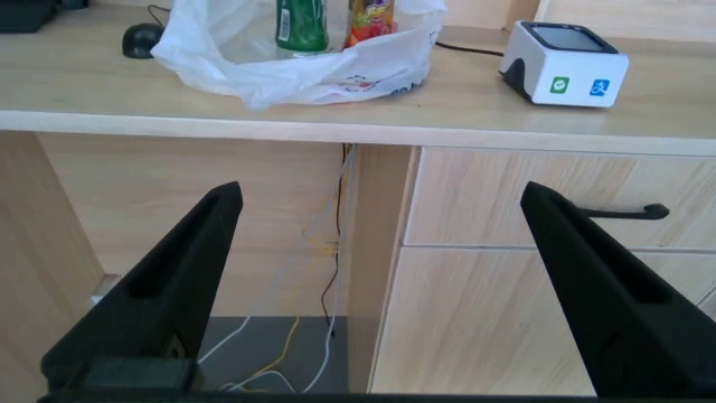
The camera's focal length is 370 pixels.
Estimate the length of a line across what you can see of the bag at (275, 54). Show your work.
Physical span ≈ 28.7 cm
Endpoints: (153, 54), (429, 54)
Apparent span = 429 - 153 = 276 px
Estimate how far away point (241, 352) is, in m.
1.15
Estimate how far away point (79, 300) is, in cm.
99.4
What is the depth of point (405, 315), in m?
0.53
